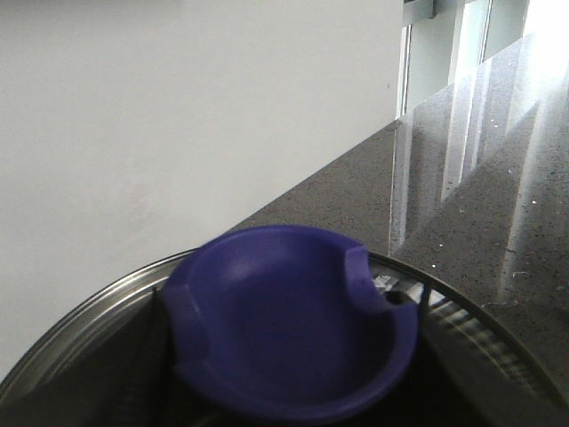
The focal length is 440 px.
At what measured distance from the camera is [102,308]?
16.7 centimetres

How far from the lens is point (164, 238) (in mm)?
430

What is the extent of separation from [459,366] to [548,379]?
0.279ft

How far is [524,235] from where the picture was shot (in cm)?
46.1

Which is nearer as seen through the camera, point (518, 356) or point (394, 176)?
point (518, 356)

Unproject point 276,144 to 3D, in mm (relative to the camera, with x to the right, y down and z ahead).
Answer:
(-10, -61, 523)

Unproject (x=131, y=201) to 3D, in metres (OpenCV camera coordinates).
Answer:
(-0.135, 0.005, 0.387)

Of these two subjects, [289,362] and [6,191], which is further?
[6,191]

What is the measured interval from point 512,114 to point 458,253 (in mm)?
428

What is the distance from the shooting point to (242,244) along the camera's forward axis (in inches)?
4.84

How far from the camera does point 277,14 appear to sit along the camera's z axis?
0.46 metres

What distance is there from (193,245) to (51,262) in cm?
14.5

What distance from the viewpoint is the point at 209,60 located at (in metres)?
0.41

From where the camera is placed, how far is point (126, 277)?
0.18 metres

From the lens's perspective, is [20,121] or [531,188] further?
[531,188]

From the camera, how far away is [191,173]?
0.43m

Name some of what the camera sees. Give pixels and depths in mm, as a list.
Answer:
- blurred blue lid knob [290, 326]: 110 mm

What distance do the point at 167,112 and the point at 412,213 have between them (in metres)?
0.29
